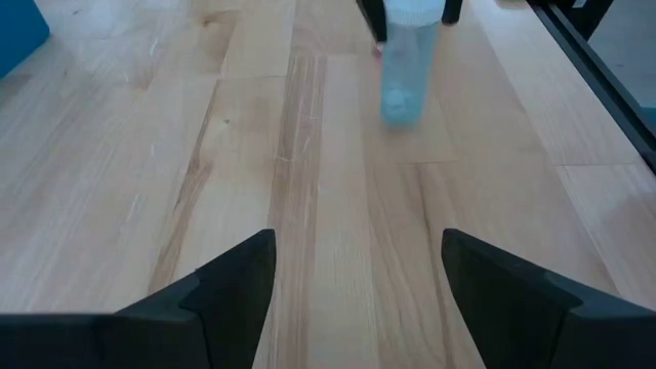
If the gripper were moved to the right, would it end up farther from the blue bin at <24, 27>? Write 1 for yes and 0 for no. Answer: 1
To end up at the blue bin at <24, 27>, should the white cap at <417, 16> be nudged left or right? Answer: left
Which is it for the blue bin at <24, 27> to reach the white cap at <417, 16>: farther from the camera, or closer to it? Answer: closer
